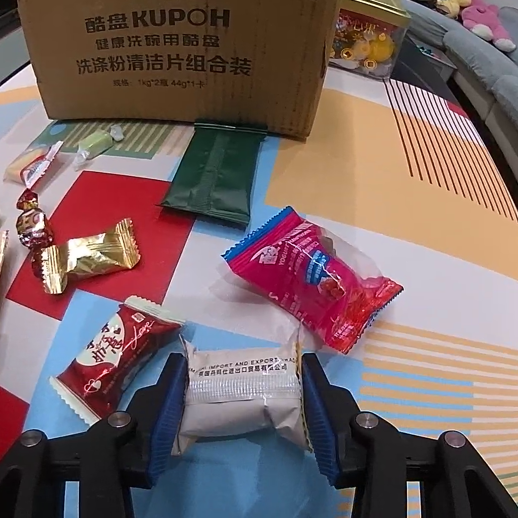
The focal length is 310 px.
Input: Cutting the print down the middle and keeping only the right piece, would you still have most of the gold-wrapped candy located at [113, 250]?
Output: no
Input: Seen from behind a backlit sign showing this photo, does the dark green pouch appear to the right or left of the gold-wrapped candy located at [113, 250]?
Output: left
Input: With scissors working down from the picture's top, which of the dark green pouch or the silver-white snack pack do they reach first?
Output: the dark green pouch
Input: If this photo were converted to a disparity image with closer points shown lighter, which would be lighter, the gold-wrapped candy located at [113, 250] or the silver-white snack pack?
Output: the silver-white snack pack
